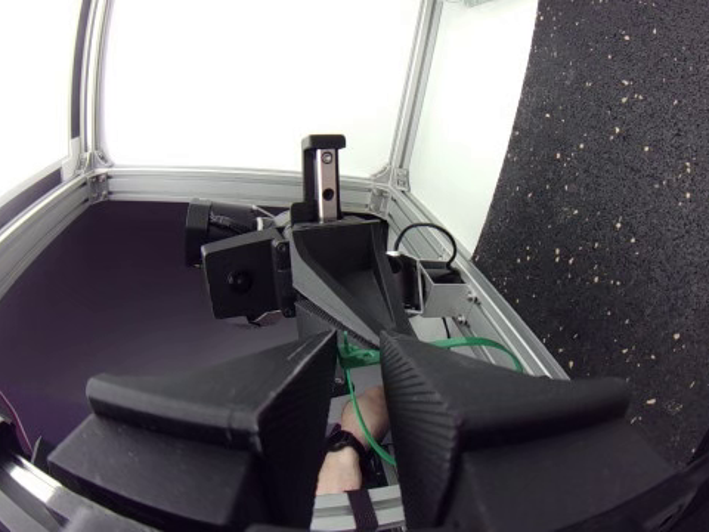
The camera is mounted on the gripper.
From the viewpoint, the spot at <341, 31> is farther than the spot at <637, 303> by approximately 15.0 inches.
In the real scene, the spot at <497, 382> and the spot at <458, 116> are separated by 22.8 inches, point to point.
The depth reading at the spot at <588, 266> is 10.7 inches.
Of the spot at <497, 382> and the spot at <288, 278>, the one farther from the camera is the spot at <288, 278>.
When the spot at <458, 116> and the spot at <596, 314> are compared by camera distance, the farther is the spot at <458, 116>.
